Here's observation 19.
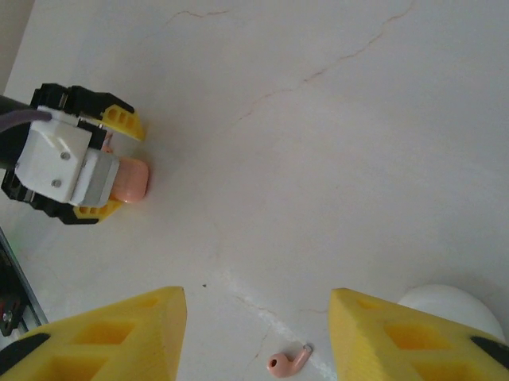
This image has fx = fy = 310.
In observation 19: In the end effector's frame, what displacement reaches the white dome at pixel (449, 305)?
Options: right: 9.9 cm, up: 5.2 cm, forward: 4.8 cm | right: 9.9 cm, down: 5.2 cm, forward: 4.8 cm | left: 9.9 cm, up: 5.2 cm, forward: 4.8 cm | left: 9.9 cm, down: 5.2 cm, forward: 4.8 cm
right: 9.9 cm, down: 5.2 cm, forward: 4.8 cm

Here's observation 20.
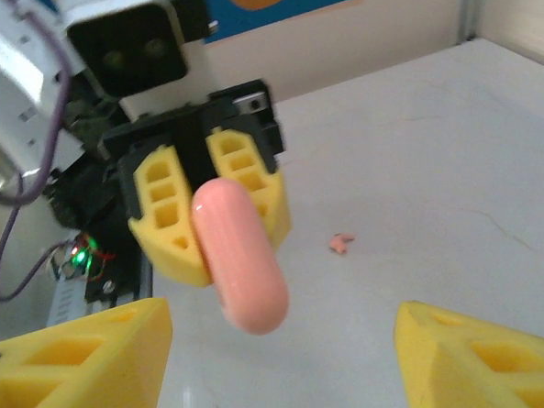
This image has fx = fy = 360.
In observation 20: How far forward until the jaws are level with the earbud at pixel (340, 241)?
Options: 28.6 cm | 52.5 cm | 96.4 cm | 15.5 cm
28.6 cm

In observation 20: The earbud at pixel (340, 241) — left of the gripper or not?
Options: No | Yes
No

